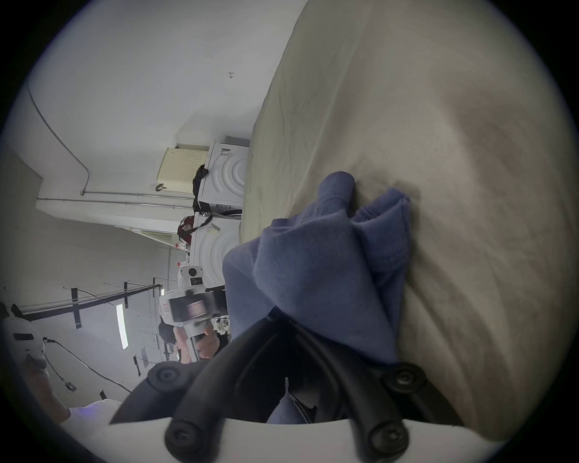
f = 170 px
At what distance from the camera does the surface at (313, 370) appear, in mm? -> I'd estimate 63 mm.
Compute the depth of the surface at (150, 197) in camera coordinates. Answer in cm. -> 168.1 cm.
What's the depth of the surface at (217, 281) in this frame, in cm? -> Its depth is about 103.2 cm.
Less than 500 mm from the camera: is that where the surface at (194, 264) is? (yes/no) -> No.
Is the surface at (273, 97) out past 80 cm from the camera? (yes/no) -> No.
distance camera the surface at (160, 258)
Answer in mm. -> The depth is 3251 mm.
